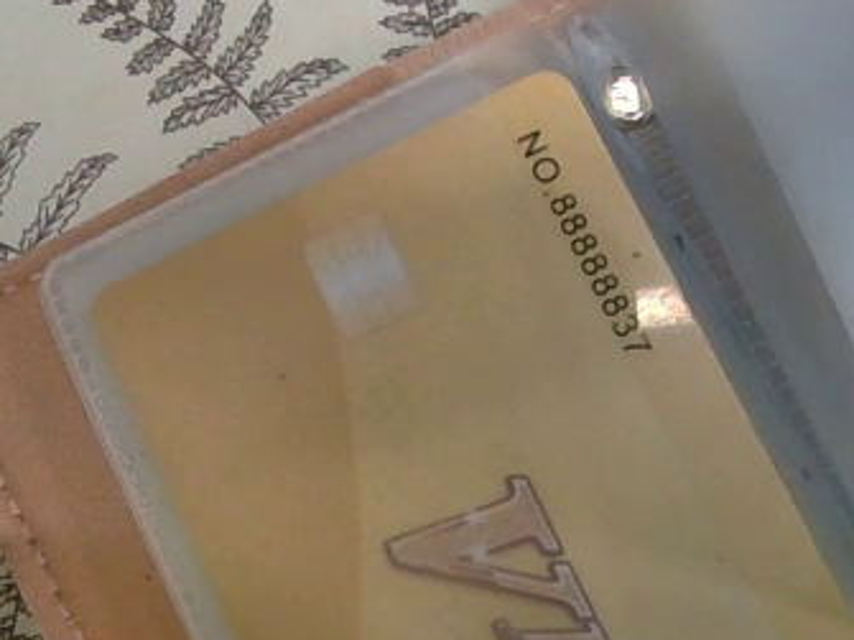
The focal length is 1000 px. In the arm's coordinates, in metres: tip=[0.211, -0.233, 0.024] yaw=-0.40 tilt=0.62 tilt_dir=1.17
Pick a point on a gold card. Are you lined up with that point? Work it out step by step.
Gold card: pixel (536, 610)
Where the gripper would land if it went straight down: (476, 599)
Error right in the image ≈ 0.005 m
Error up in the image ≈ -0.002 m
Image right, in the arm's axes = (cos(yaw), sin(yaw)) = (cos(-0.40), sin(-0.40)) = (0.921, -0.389)
Image up, in the arm's axes = (-sin(yaw), cos(yaw)) = (0.389, 0.921)
Move = error right · image right + error up · image up = 0.005 · (0.921, -0.389) + (-0.002) · (0.389, 0.921) = (0.004, -0.004) m
Target = tip + move = (0.211, -0.233) + (0.004, -0.004) = (0.215, -0.237) m
Distance to move = √(0.004² + (-0.004)²) = 0.006 m
Lined up (within 0.02 m)? 0.006 < 0.02, so yes
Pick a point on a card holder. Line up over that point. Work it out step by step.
Card holder: pixel (768, 212)
Where the gripper would land if it went straight down: (476, 599)
Error right in the image ≈ 0.032 m
Error up in the image ≈ 0.038 m
Image right, in the arm's axes = (cos(yaw), sin(yaw)) = (cos(-0.40), sin(-0.40)) = (0.921, -0.389)
Image up, in the arm's axes = (-sin(yaw), cos(yaw)) = (0.389, 0.921)
Move = error right · image right + error up · image up = 0.032 · (0.921, -0.389) + 0.038 · (0.389, 0.921) = (0.044, 0.023) m
Target = tip + move = (0.211, -0.233) + (0.044, 0.023) = (0.255, -0.210) m
Distance to move = √(0.044² + 0.023²) = 0.050 m
Lined up before the move (within 0.02 m)? 0.050 ≥ 0.02, so no
